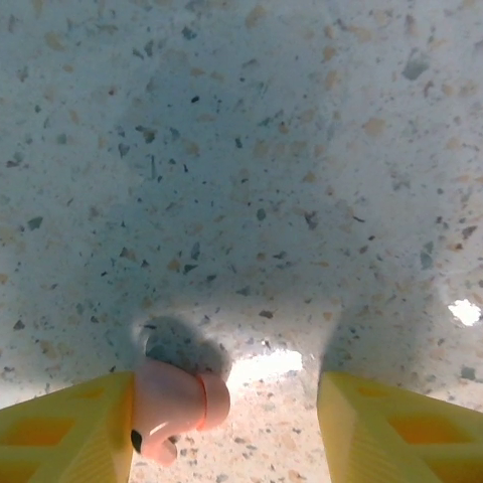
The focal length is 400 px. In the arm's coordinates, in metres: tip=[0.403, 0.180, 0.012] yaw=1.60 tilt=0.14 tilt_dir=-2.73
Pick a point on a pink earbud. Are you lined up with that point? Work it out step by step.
Pink earbud: pixel (172, 404)
Going straight down, the gripper lands at: (227, 391)
Error right in the picture: about -0.011 m
Error up in the picture: about 0.003 m
Picture right, in the arm's axes = (cos(yaw), sin(yaw)) = (cos(1.60), sin(1.60)) = (-0.029, 1.000)
Picture up, in the arm's axes = (-sin(yaw), cos(yaw)) = (-1.000, -0.029)
Move = error right * picture right + error up * picture up = -0.011 * (-0.029, 1.000) + 0.003 * (-1.000, -0.029) = (-0.003, -0.011) m
New position = tip + move = (0.403, 0.180) + (-0.003, -0.011) = (0.400, 0.169) m
Length of the move = sqrt((-0.003)^2 + (-0.011)^2) = 0.011 m
Lined up (within 0.02 m)? 0.011 < 0.02, so yes
